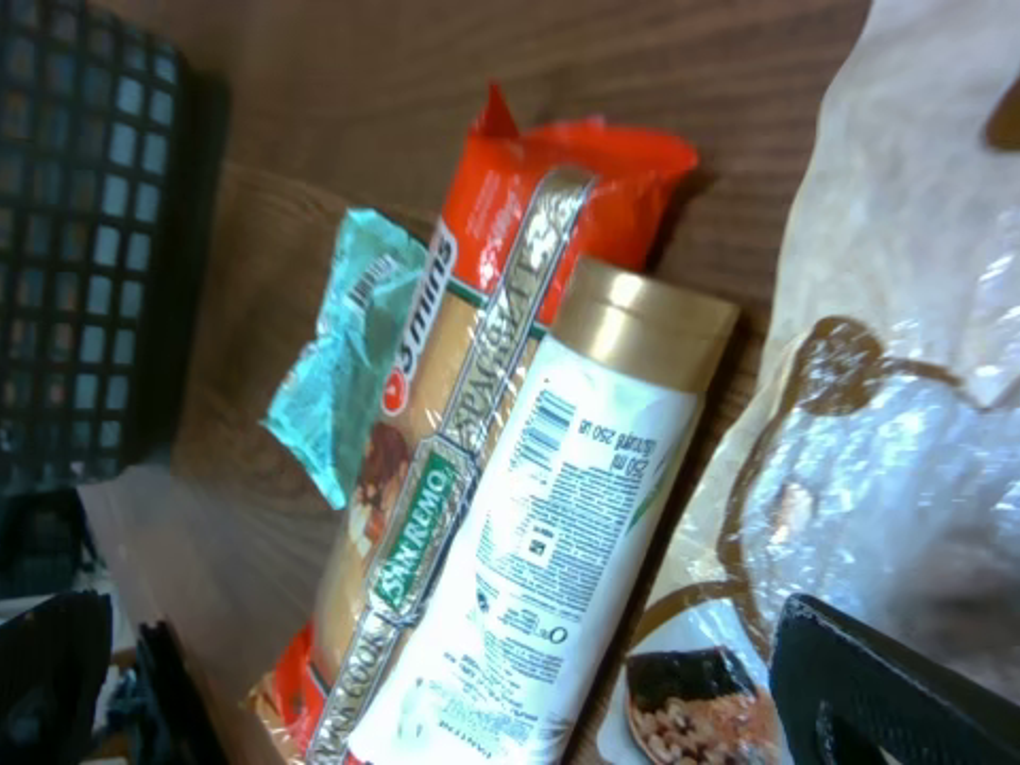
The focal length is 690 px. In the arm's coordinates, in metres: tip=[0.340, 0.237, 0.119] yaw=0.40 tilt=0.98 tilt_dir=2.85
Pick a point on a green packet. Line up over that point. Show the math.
Green packet: pixel (326, 402)
Spot straight below the gripper: (787, 564)
Gap right in the picture: about -0.208 m
Gap up in the picture: about 0.054 m
Picture right, in the arm's axes = (cos(yaw), sin(yaw)) = (cos(0.40), sin(0.40)) = (0.921, 0.389)
Picture up, in the arm's axes = (-sin(yaw), cos(yaw)) = (-0.389, 0.921)
Move = gap right * picture right + gap up * picture up = -0.208 * (0.921, 0.389) + 0.054 * (-0.389, 0.921) = (-0.213, -0.031) m
New position = tip + move = (0.340, 0.237) + (-0.213, -0.031) = (0.127, 0.206) m
Length of the move = sqrt((-0.213)^2 + (-0.031)^2) = 0.215 m
Already lined up (within 0.02 m)? 0.215 >= 0.02, so no
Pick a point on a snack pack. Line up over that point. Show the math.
Snack pack: pixel (562, 188)
Spot straight below the gripper: (787, 564)
Gap right in the picture: about -0.056 m
Gap up in the picture: about 0.111 m
Picture right, in the arm's axes = (cos(yaw), sin(yaw)) = (cos(0.40), sin(0.40)) = (0.921, 0.389)
Picture up, in the arm's axes = (-sin(yaw), cos(yaw)) = (-0.389, 0.921)
Move = gap right * picture right + gap up * picture up = -0.056 * (0.921, 0.389) + 0.111 * (-0.389, 0.921) = (-0.095, 0.080) m
New position = tip + move = (0.340, 0.237) + (-0.095, 0.080) = (0.245, 0.317) m
Length of the move = sqrt((-0.095)^2 + 0.080^2) = 0.124 m
Already lined up (within 0.02 m)? 0.124 >= 0.02, so no
